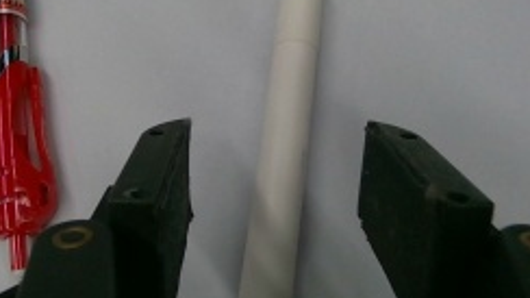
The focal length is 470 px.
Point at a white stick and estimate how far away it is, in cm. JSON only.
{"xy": [270, 257], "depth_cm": 11.6}
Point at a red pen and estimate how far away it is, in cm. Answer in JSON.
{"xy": [24, 192], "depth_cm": 12.6}
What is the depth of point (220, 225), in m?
0.127
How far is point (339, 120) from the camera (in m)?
0.135
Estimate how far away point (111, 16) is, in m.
0.152
